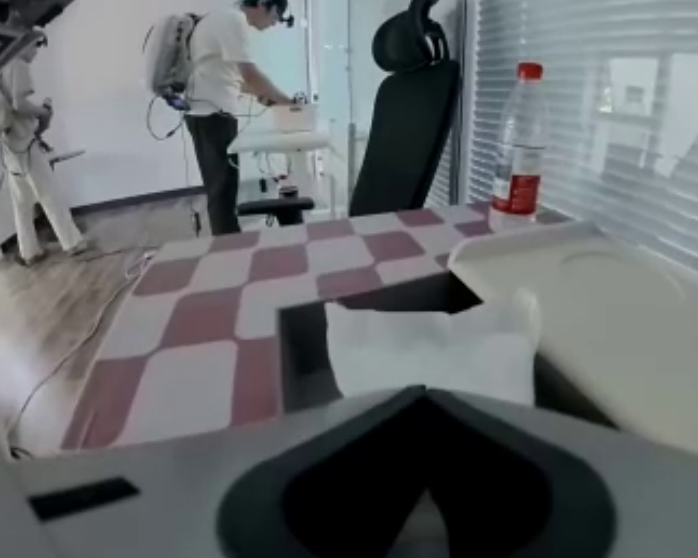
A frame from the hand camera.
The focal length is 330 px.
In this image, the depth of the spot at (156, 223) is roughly 2.88 m.
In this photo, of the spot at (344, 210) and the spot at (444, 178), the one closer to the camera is the spot at (444, 178).
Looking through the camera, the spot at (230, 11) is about 1.32 m away.
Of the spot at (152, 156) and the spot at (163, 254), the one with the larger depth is the spot at (152, 156).
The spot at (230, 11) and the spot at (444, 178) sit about 1.44 m from each other.
